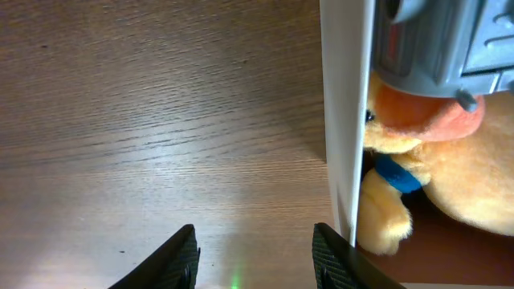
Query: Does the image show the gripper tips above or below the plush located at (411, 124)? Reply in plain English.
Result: The gripper tips appear below the plush located at (411, 124) in the image.
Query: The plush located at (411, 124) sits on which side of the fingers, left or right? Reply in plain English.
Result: The plush located at (411, 124) is positioned to the gripper's right.
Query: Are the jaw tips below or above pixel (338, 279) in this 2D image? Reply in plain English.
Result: In the 2D image, the jaw tips are above pixel (338, 279).
